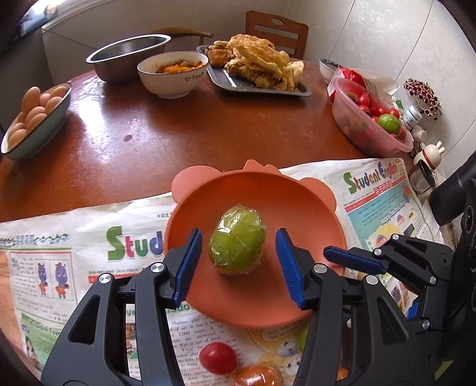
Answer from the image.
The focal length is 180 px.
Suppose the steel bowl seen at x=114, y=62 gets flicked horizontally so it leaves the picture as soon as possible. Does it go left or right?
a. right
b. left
b. left
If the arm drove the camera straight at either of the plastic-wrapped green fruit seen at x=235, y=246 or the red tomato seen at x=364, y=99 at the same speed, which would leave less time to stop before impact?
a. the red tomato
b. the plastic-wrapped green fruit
b. the plastic-wrapped green fruit
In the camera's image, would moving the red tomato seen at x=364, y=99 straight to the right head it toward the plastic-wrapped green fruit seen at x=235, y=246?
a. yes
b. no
b. no
